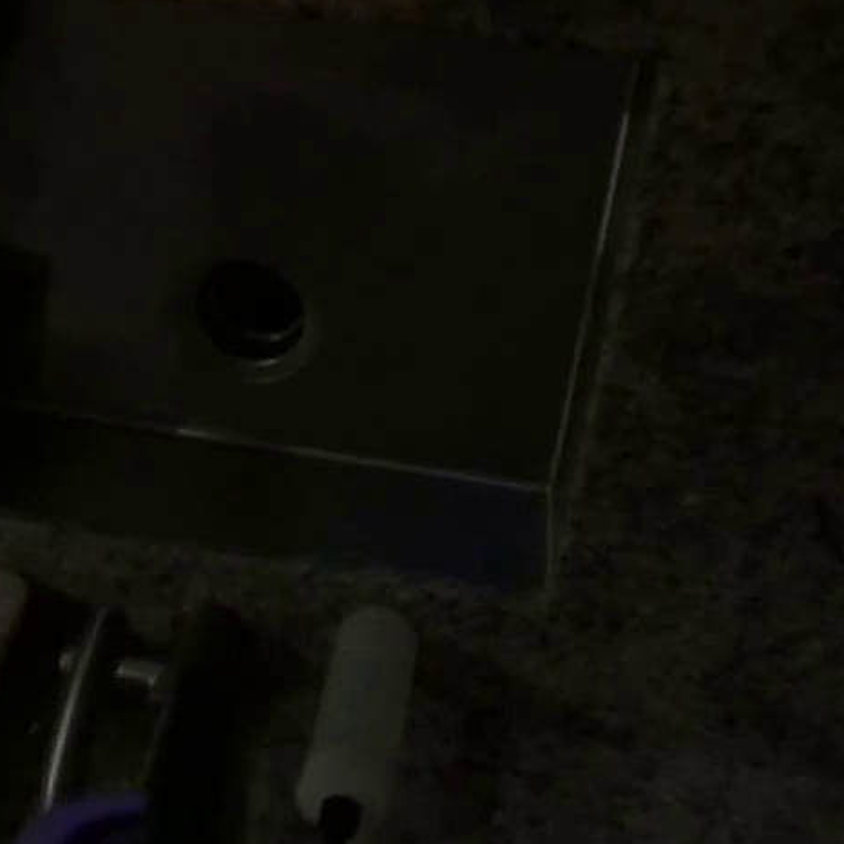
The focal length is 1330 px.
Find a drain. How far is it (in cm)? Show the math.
Position in the image: (249, 301)
Edge pixels: (210, 271), (289, 350)
Size in pixels = sqrt((289 - 210)^2 + (350 - 271)^2) = 112 px
True size ≈ 8.6 cm
Depth = focal length * true size / size in pixels = 1330 * 8.6 / 112 = 102.1 cm
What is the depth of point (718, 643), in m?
0.97
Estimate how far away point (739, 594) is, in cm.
94.3
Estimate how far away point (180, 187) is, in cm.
98.1
